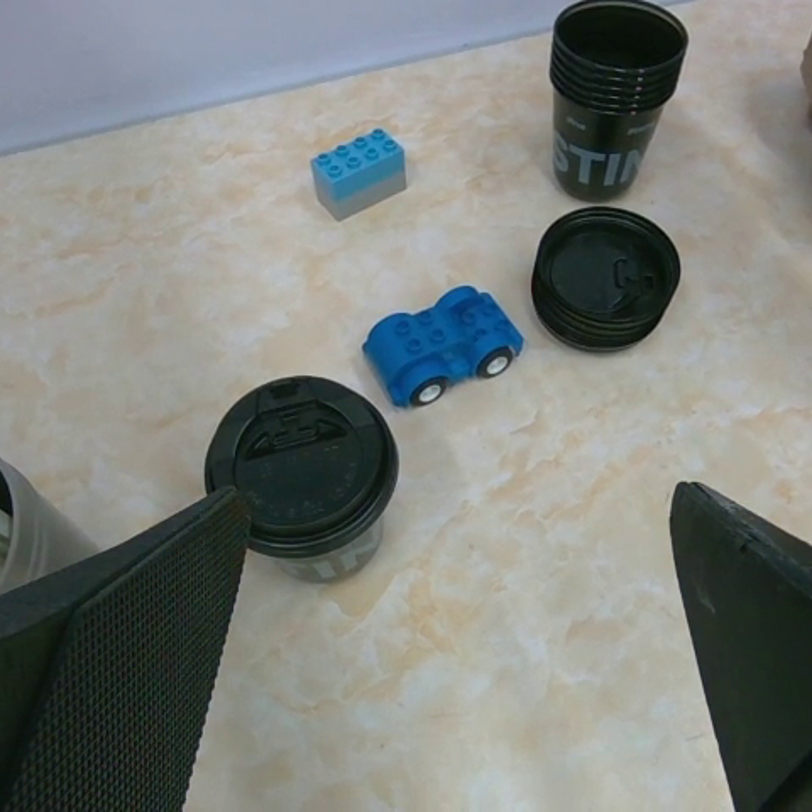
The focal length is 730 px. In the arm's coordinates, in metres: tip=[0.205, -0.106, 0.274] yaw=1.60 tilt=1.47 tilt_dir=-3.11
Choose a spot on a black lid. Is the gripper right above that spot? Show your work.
Black lid: at (305, 447)
Going straight down, the gripper lands at: (461, 739)
Error right in the picture ~ -0.073 m
Error up in the picture ~ 0.108 m
Picture right, in the arm's axes = (cos(yaw), sin(yaw)) = (cos(1.60), sin(1.60)) = (-0.029, 1.000)
Picture up, in the arm's axes = (-sin(yaw), cos(yaw)) = (-1.000, -0.029)
Move = error right * picture right + error up * picture up = -0.073 * (-0.029, 1.000) + 0.108 * (-1.000, -0.029) = (-0.106, -0.076) m
Goal = tip + move = (0.205, -0.106) + (-0.106, -0.076) = (0.099, -0.182) m
Distance to move = sqrt((-0.106)**2 + (-0.076)**2) = 0.130 m
Lined up (within 0.02 m)? 0.130 >= 0.02, so no
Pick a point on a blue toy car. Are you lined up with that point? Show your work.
Blue toy car: at (459, 342)
Going straight down, the gripper lands at: (461, 739)
Error right in the picture ~ -0.002 m
Error up in the picture ~ 0.222 m
Picture right, in the arm's axes = (cos(yaw), sin(yaw)) = (cos(1.60), sin(1.60)) = (-0.029, 1.000)
Picture up, in the arm's axes = (-sin(yaw), cos(yaw)) = (-1.000, -0.029)
Move = error right * picture right + error up * picture up = -0.002 * (-0.029, 1.000) + 0.222 * (-1.000, -0.029) = (-0.222, -0.008) m
Goal = tip + move = (0.205, -0.106) + (-0.222, -0.008) = (-0.017, -0.114) m
Distance to move = sqrt((-0.222)**2 + (-0.008)**2) = 0.222 m
Lined up (within 0.02 m)? 0.222 >= 0.02, so no
